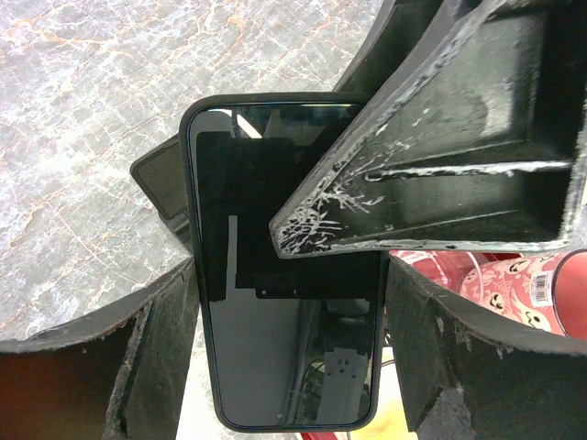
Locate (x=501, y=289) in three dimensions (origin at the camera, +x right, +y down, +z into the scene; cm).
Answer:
(18.6, 6.3, 32.8)

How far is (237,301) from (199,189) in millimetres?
47

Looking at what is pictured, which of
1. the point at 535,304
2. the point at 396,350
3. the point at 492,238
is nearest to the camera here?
the point at 492,238

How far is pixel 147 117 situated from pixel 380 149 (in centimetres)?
32.9

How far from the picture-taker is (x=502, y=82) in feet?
0.286

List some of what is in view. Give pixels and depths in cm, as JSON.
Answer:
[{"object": "slim phone", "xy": [276, 321], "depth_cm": 14.6}]

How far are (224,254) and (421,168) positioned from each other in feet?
0.254

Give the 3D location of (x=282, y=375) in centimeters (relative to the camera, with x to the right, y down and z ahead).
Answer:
(-0.7, 6.7, 15.5)

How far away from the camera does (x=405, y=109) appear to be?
0.294 ft

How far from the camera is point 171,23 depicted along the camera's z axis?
0.388m

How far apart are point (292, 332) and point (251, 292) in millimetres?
25

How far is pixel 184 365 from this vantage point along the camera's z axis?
12.1cm

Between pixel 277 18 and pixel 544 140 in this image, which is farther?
pixel 277 18

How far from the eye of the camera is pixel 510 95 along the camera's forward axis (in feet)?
0.291

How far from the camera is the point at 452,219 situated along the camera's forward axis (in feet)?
0.344

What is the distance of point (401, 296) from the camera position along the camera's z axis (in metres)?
0.122

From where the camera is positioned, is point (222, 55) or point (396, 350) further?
point (222, 55)

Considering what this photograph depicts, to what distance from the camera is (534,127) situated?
0.297ft
